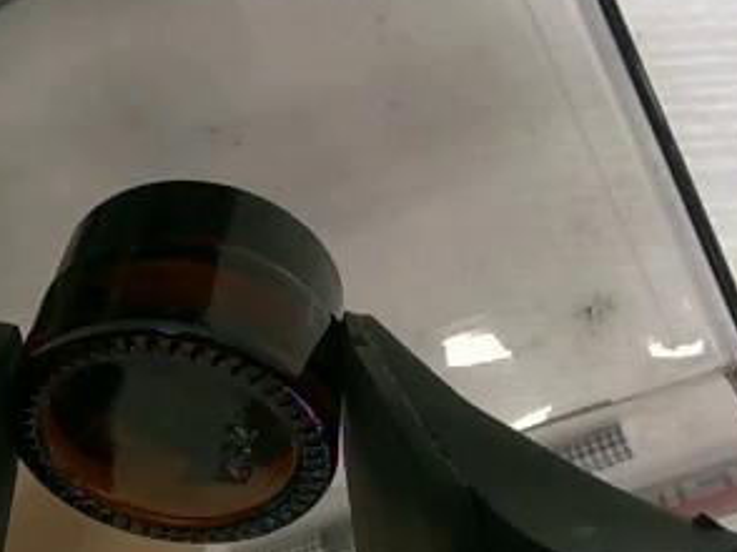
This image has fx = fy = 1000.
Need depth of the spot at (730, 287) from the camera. 27.5 centimeters
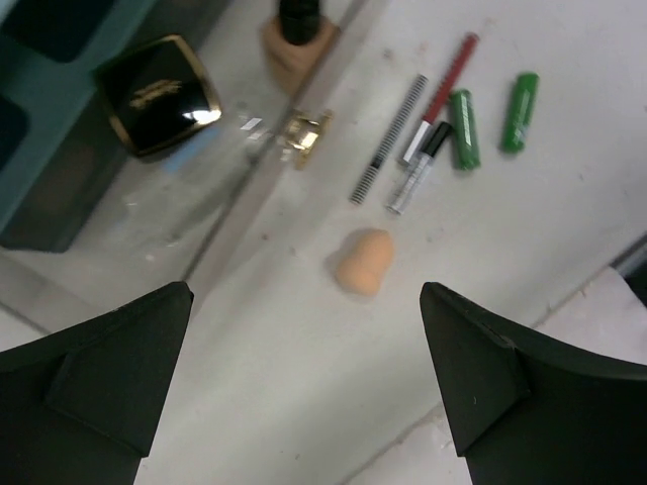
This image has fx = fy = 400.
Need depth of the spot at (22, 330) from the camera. 33.7 centimeters
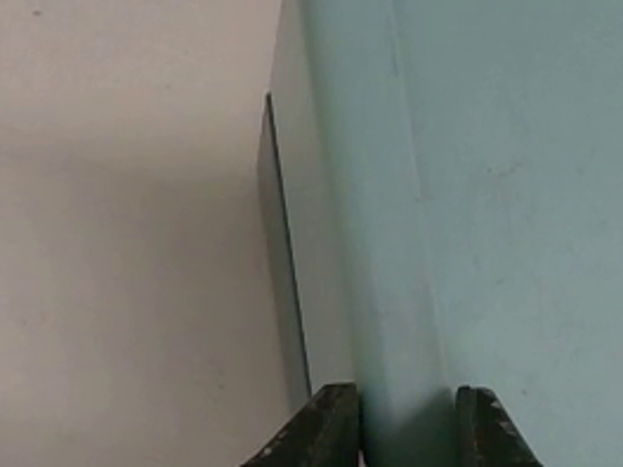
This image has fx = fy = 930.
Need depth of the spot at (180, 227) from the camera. 31.7 centimeters
